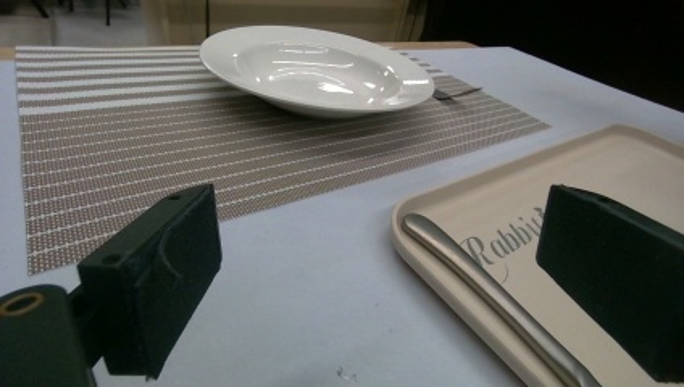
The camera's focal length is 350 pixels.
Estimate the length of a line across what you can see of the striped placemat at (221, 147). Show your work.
Actual size ≈ 44.5 cm
Opposite edges: (23, 160), (543, 128)
Size in pixels = sqrt((543 - 23)^2 + (160 - 128)^2) = 521 px
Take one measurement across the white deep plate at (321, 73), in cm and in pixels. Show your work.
Actual size ≈ 19.8 cm
Opposite edges: (201, 54), (432, 92)
Size in pixels = sqrt((432 - 201)^2 + (92 - 54)^2) = 234 px
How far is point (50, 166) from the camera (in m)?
0.200
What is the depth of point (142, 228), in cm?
7.0
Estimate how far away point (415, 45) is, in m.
0.644
